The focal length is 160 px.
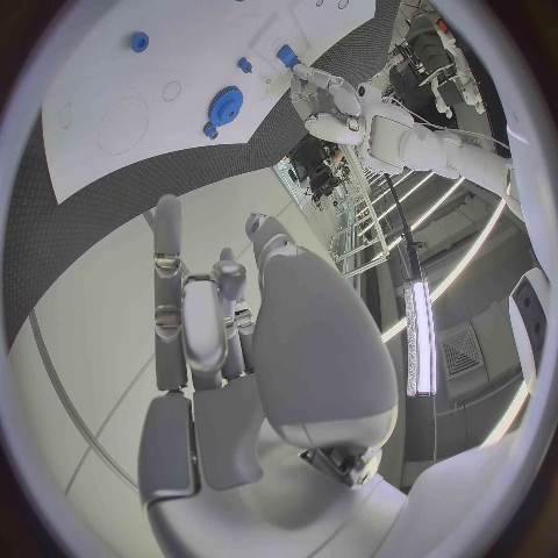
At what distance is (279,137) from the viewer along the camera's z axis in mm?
453

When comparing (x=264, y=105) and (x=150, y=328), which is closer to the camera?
(x=264, y=105)

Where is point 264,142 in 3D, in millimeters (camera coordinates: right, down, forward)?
(-31, -338, 417)

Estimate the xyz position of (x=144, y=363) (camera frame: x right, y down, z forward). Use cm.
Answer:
(-84.1, 44.4, 75.1)

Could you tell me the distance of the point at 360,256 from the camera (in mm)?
2518

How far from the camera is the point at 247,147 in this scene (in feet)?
1.228

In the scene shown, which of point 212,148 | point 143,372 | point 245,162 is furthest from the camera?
point 143,372

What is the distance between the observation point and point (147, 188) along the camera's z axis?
21.1cm

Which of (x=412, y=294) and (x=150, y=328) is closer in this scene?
(x=412, y=294)

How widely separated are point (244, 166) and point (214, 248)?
0.642 metres

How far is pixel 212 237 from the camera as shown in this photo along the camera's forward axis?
39.75 inches

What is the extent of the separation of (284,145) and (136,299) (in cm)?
108.5

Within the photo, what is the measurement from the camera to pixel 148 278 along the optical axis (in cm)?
79.9

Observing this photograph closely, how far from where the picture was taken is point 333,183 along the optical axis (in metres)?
1.595

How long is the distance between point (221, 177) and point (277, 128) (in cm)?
20.6

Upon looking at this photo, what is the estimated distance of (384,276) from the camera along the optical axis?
2.178 meters

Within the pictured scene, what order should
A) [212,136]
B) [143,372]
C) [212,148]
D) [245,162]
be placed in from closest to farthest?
[212,136] < [212,148] < [245,162] < [143,372]

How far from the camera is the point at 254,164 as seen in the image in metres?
0.520

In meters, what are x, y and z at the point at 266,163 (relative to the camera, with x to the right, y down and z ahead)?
(-0.033, -0.398, 0.608)

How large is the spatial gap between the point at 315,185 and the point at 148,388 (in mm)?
2164

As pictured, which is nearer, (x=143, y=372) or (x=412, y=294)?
(x=412, y=294)

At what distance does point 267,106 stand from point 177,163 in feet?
0.699

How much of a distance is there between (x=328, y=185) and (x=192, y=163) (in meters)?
1.717
